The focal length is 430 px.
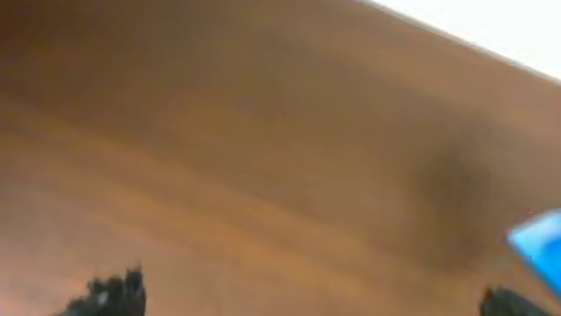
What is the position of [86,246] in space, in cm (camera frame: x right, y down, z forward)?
(-21.7, 10.0, 50.2)

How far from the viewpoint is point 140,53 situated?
0.619 m

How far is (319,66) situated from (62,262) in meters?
0.420

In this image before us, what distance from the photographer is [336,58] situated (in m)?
0.658

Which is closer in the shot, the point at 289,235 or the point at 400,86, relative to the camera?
the point at 289,235

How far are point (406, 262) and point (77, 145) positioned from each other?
1.431ft

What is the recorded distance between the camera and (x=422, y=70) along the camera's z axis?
668mm

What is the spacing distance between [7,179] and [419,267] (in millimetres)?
505

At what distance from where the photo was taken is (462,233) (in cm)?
55.8

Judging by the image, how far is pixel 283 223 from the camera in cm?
53.8

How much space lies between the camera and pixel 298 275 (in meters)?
0.512

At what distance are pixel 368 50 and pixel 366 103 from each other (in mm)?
100

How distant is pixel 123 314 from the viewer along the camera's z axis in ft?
0.318

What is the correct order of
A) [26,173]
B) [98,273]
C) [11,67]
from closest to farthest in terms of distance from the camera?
[98,273] < [26,173] < [11,67]

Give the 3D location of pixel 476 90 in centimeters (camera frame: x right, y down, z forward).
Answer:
(31.7, -11.0, 66.4)

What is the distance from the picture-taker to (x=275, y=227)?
1.753 ft

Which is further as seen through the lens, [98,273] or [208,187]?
[208,187]

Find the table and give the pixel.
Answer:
(231,156)
